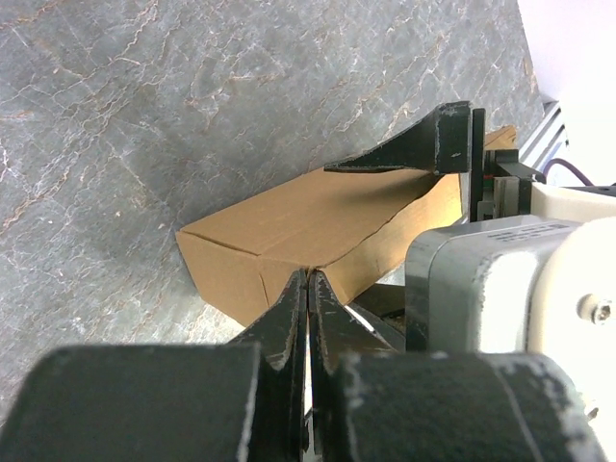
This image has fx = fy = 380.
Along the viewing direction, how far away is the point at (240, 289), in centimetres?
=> 20.4
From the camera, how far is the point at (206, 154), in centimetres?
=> 25.7
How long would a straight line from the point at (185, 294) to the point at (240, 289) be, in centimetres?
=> 6.7
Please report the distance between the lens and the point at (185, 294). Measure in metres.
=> 0.251
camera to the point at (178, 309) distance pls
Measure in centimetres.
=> 24.9
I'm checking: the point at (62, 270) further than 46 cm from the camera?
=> no
